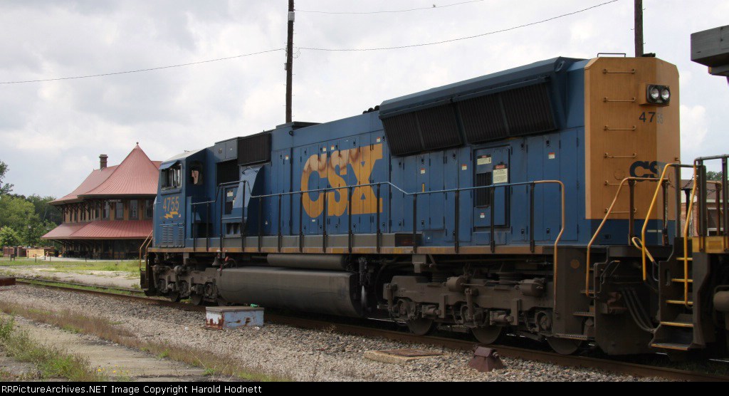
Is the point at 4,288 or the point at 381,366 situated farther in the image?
the point at 4,288

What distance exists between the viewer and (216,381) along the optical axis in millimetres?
6781

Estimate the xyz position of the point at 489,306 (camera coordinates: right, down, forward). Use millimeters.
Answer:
(1694, 1472, 9305)

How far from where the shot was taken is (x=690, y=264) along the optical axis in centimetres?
731

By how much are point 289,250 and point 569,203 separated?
578 cm

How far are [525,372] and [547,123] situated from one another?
3326 millimetres

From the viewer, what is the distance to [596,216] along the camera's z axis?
8586 millimetres

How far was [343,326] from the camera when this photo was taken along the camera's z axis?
40.0 ft

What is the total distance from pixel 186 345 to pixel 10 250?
52.3 m

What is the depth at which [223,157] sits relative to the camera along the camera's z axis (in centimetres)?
1603

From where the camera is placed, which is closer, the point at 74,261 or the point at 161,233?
the point at 161,233

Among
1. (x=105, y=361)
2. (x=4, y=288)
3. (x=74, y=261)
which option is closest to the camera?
(x=105, y=361)

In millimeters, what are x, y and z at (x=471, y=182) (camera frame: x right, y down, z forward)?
(1604, -229, 10273)

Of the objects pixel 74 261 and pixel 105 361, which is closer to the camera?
pixel 105 361

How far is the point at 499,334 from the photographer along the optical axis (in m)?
9.56

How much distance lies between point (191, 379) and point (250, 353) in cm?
261

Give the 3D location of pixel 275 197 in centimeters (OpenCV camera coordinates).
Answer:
(-185, -1, 1430)

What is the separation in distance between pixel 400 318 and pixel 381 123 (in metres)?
3.42

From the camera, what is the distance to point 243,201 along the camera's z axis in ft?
47.2

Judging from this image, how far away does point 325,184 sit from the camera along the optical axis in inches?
524

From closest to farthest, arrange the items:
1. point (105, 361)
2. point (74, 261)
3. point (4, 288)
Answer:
point (105, 361) → point (4, 288) → point (74, 261)

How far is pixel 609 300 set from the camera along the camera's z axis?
7871mm

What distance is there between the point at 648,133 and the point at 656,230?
1235 mm
